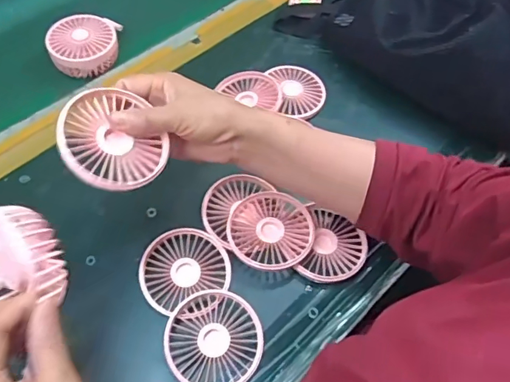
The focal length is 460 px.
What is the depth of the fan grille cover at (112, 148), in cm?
37.4
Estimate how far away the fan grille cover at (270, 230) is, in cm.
48.6
